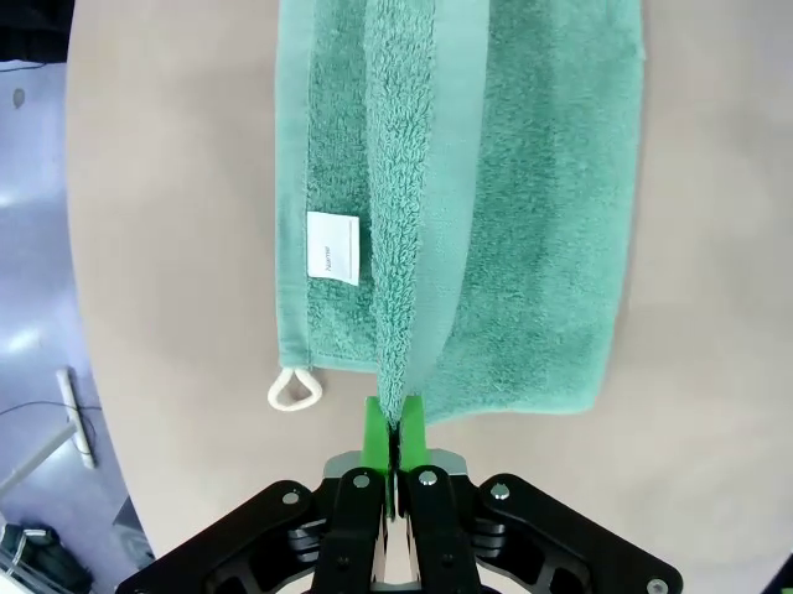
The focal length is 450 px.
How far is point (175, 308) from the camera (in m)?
0.238
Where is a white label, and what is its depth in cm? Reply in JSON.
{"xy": [331, 249], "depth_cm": 21.1}
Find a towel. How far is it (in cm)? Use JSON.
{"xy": [521, 187], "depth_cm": 18.9}
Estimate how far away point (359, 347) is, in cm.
22.6
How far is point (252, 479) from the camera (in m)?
0.273
